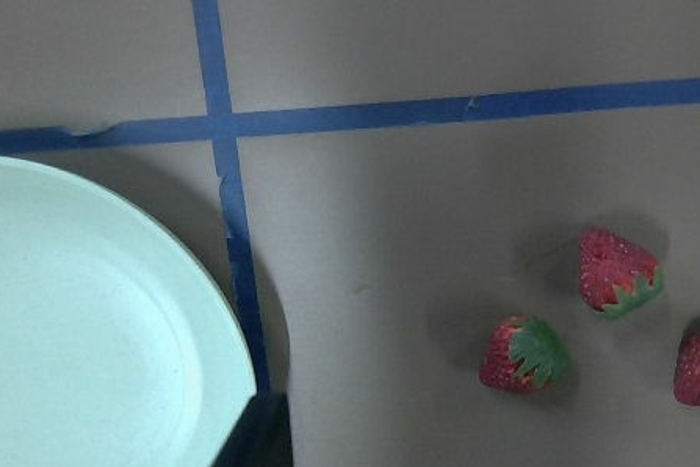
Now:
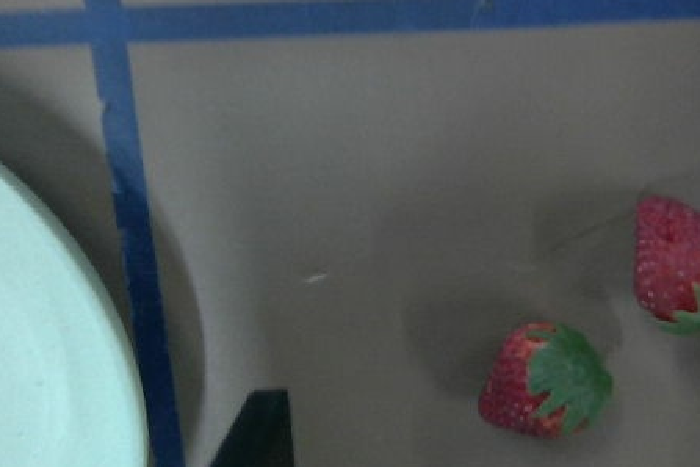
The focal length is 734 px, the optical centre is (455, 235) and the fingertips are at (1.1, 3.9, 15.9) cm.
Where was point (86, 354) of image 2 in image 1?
[210, 350]
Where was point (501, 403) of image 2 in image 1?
[493, 370]
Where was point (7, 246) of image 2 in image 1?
[154, 277]
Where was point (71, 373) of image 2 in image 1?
[199, 363]
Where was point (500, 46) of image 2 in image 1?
[483, 132]
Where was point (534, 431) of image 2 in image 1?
[515, 387]
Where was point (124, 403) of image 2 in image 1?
[241, 380]
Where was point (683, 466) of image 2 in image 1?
[623, 414]
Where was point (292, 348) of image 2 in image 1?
[349, 340]
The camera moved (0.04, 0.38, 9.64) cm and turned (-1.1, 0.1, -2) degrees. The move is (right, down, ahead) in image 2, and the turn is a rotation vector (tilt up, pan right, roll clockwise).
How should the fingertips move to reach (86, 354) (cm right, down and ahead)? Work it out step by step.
Same point in image 1: (210, 350)
Lens distortion: small
With the camera's turn undone = (210, 350) rotated by (1.1, -0.1, 2) degrees = (206, 327)
Disparity in x = 206 − 86 = 120 px
Pixels from centre = 206 − 455 = -249 px
Depth = (focal length × move right − pixels from centre × move ahead) ÷ disparity = (734 × 0.04 − (-249) × 9.64) ÷ 120 = (29.36 − (-2400.36)) ÷ 120 = 2429.72 ÷ 120 = 20.2 cm
Right of the camera = (x − centre x) × depth ÷ focal length = (86 − 455) × 20.2 ÷ 734 = -10.2 cm
Down from the camera = (y − centre y) × depth ÷ focal length = (354 − 235) × 20.2 ÷ 734 = 3.3 cm
Offset = (right, down, depth) − fingertips = (-10.2, 3.3, 20.2) − (1.1, 3.9, 15.9) = (-11.3, -0.6, 4.3) cm
If I closed now, would that point be between the fingertips? no
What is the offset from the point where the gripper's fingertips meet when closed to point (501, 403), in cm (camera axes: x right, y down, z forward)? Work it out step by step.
Same point in image 1: (493, 370)
Lens distortion: small
With the camera's turn undone = (493, 370) rotated by (1.1, -0.1, 2) degrees = (487, 357)
Disparity in y = 357 − 403 = -46 px
Pixels from centre = 357 − 235 = 122 px
Depth = (focal length × move down − pixels from centre × move ahead) ÷ disparity = (734 × 0.38 − 122 × 9.64) ÷ (-46) = (278.92 − 1176.08) ÷ (-46) = -897.16 ÷ (-46) = 19.5 cm
Right of the camera = (x − centre x) × depth ÷ focal length = (501 − 455) × 19.5 ÷ 734 = 1.2 cm
Down from the camera = (y − centre y) × depth ÷ focal length = (403 − 235) × 19.5 ÷ 734 = 4.5 cm
Offset = (right, down, depth) − fingertips = (1.2, 4.5, 19.5) − (1.1, 3.9, 15.9) = (0.1, 0.6, 3.6) cm
If I closed now, would that point be between the fingertips? no
